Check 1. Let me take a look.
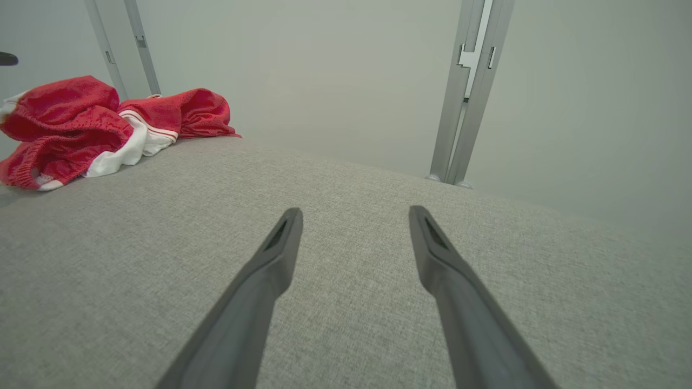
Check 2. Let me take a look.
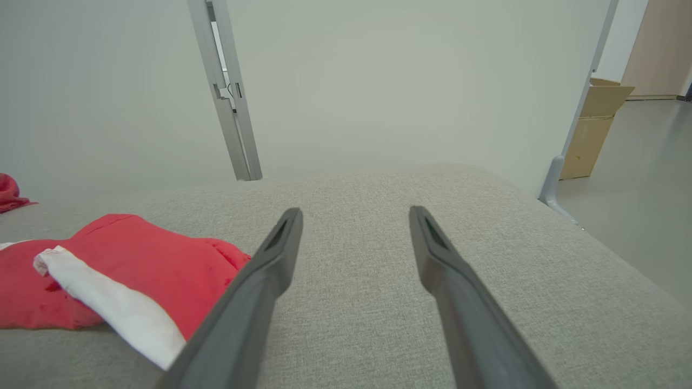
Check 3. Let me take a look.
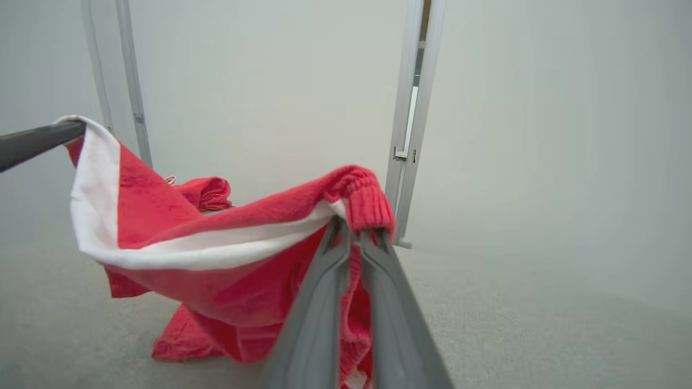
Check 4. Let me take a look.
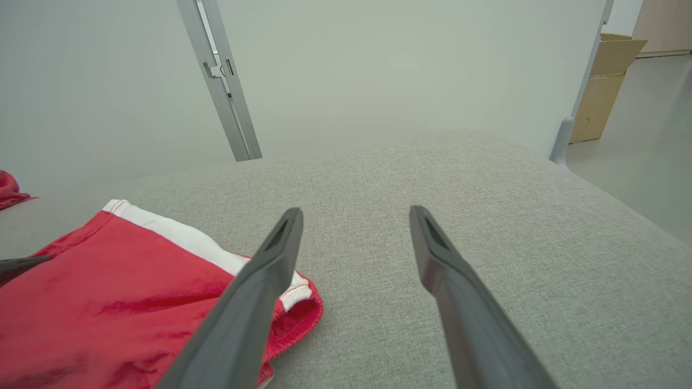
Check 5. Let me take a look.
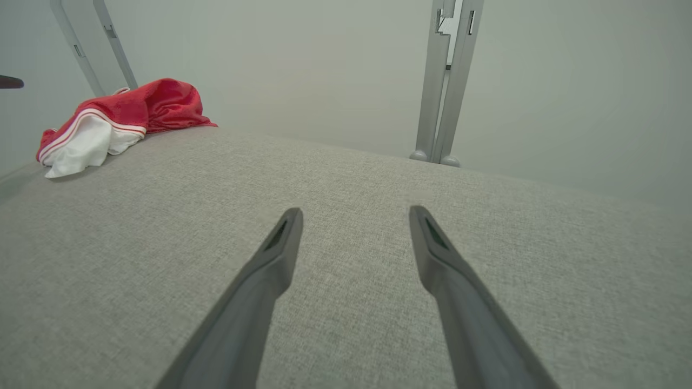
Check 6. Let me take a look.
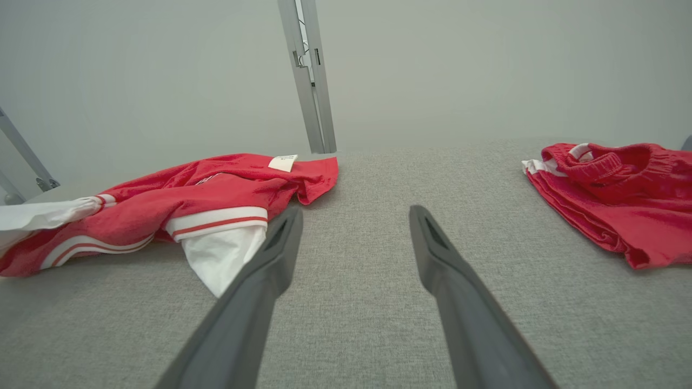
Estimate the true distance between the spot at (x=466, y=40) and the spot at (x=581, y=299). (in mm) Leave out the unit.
583
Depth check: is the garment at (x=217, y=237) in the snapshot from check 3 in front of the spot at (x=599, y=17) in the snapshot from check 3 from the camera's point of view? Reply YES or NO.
YES.
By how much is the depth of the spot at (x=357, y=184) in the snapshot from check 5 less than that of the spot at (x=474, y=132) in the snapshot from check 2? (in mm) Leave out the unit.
544
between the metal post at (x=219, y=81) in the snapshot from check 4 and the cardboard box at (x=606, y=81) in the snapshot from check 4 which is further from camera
cardboard box
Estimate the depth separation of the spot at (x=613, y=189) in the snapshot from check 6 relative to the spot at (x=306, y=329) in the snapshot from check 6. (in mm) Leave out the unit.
50
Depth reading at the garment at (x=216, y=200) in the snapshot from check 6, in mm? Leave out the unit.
221
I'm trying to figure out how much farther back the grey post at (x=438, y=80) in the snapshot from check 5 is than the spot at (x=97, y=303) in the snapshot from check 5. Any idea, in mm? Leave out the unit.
350
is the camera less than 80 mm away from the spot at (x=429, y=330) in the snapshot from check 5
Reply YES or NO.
NO.
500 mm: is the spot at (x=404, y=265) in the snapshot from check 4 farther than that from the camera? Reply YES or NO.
NO.
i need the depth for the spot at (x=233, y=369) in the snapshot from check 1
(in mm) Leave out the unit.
56
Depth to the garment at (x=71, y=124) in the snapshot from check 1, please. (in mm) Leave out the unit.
279
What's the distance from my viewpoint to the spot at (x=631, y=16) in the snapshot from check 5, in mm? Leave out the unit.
342
